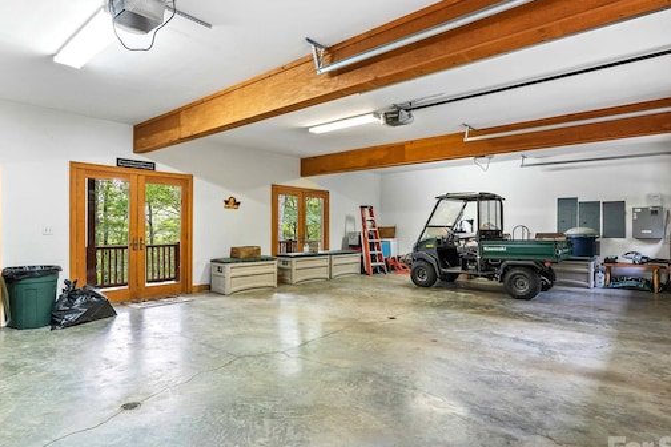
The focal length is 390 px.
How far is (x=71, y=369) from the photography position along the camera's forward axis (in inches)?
129

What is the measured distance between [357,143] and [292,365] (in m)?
5.01

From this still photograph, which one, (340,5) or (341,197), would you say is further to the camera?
(341,197)

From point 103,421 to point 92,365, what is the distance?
1.16 m

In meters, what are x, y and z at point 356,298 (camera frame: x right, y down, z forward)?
(0.35, 1.31, 6.73)

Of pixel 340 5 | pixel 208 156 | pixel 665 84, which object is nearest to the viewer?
pixel 340 5

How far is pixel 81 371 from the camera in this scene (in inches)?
127

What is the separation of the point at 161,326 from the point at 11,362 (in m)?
1.53

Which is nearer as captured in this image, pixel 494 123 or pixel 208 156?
pixel 494 123

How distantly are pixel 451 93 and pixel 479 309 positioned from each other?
3147 mm

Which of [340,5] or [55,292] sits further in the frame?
[55,292]

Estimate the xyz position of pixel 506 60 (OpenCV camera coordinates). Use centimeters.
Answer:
(160, -153, 375)

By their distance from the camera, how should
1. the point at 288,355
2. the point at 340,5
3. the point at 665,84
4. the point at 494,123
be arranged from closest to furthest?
the point at 340,5, the point at 288,355, the point at 665,84, the point at 494,123

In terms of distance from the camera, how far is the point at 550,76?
4.18 meters

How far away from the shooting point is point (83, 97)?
4790mm

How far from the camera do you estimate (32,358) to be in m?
3.52

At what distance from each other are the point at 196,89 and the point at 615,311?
653cm

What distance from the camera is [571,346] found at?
4.13 m

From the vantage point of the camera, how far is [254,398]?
277 cm

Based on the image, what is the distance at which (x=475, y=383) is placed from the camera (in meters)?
3.12

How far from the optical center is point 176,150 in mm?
6805

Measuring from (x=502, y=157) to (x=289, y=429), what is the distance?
815 centimetres

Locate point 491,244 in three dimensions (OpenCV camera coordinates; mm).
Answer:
(2737, 367, 6942)
